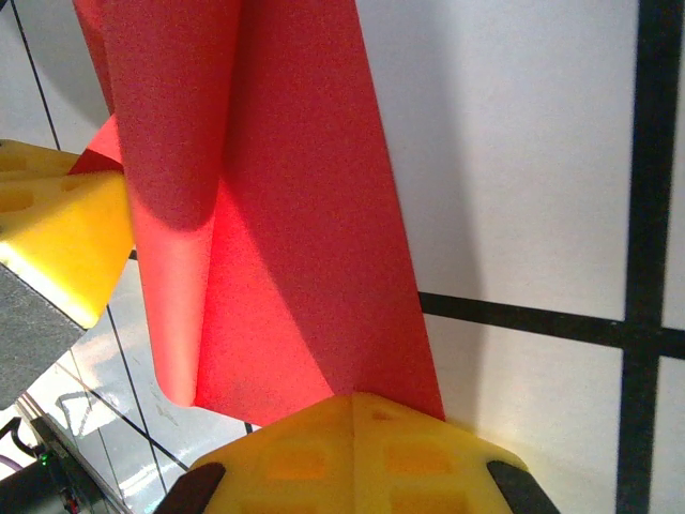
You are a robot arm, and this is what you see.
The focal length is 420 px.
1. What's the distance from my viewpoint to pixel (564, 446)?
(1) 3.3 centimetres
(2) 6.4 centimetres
(2) 6.4 centimetres
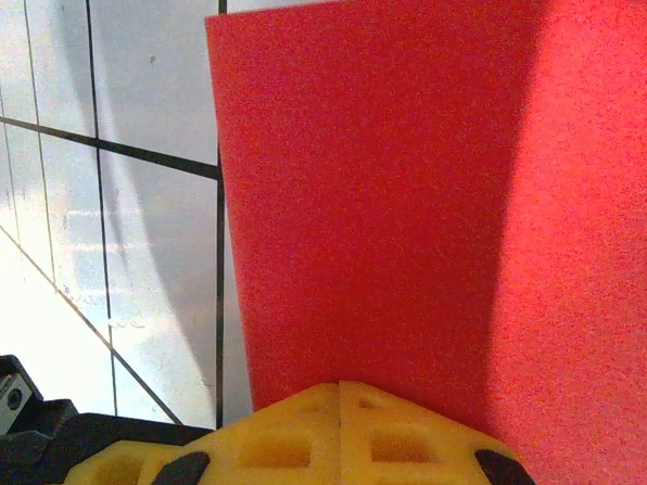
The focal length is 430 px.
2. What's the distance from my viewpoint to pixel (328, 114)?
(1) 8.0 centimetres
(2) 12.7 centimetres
(1) 8.0 centimetres
